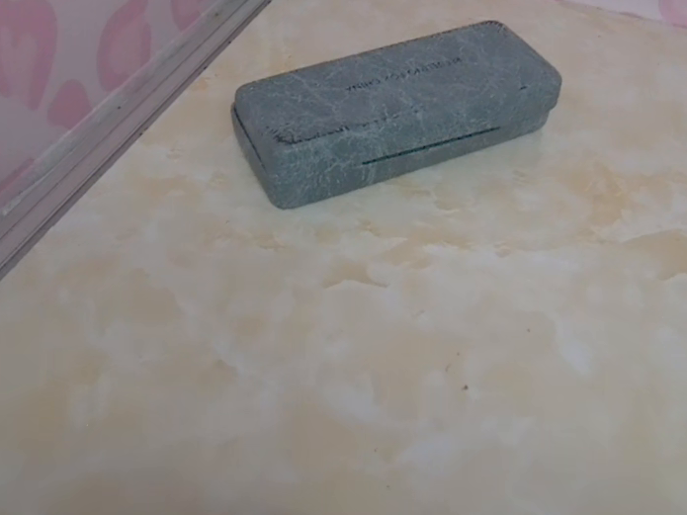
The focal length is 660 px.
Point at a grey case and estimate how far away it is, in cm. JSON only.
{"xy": [394, 115], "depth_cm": 30.8}
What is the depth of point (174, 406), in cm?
23.3
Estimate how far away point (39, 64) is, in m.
0.367
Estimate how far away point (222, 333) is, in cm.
25.6
